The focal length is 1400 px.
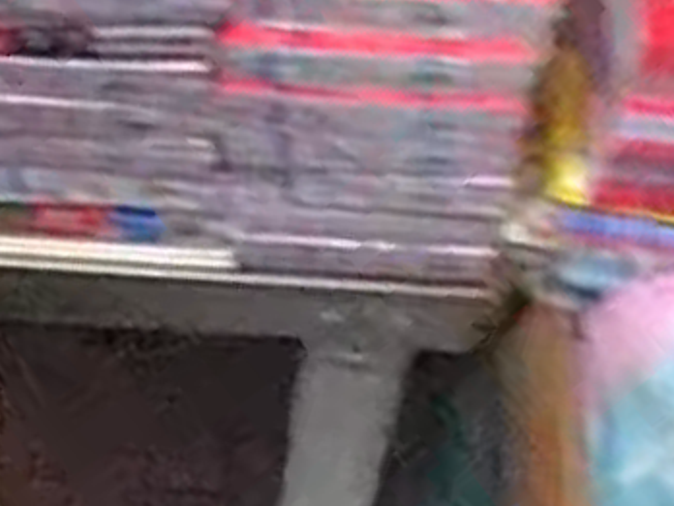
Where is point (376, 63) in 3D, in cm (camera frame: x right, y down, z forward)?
(2.0, -9.8, 74.5)

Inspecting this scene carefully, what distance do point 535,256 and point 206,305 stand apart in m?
0.21

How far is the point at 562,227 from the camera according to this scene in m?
0.84

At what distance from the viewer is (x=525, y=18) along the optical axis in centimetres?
73.5

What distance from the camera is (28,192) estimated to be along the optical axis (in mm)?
834

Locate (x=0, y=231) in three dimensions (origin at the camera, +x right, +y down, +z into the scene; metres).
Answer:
(-0.208, -0.014, 0.857)

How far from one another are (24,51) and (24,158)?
0.303 feet

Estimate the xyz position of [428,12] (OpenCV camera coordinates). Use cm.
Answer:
(4.6, -12.1, 73.1)

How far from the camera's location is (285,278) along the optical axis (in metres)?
0.87

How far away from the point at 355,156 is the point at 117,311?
229 mm

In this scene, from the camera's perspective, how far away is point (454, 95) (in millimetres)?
759

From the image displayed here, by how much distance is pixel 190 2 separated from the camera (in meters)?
0.71

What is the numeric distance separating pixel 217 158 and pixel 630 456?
0.933 feet

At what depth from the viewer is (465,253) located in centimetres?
85.1

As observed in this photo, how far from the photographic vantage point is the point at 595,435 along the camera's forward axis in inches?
31.87

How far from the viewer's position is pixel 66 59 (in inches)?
29.18
